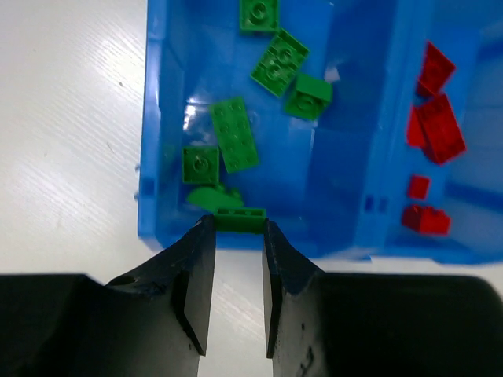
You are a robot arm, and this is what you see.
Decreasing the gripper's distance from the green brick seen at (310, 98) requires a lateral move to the right.
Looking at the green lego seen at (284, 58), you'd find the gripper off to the left in this shot.
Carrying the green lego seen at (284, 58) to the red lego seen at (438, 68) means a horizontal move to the right in the frame.
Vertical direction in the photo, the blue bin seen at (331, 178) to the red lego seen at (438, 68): up.
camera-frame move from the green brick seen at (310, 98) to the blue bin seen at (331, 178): 1 centimetre right, 7 centimetres down and 1 centimetre back
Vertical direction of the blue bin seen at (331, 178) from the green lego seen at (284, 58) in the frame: down
